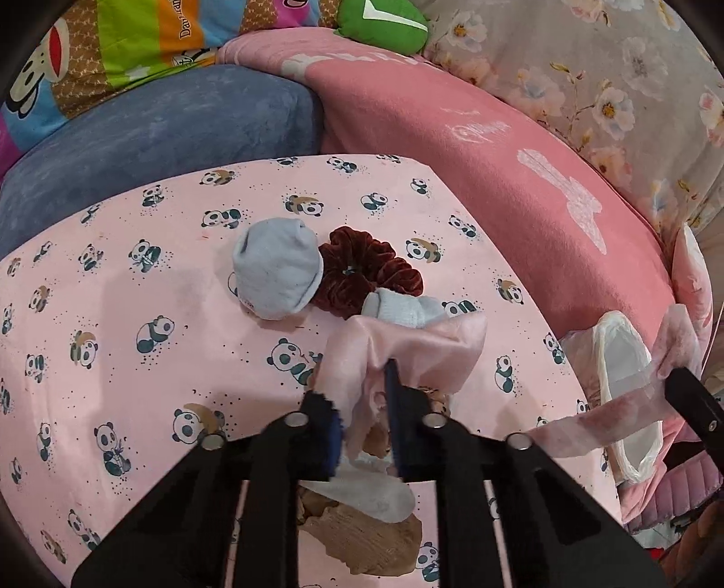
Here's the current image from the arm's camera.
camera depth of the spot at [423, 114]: 36.2 centimeters
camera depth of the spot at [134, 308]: 14.7 centimeters
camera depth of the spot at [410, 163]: 34.0 centimeters
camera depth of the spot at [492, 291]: 25.0 centimeters
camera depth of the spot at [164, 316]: 15.3 centimeters
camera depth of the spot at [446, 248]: 26.1 centimeters
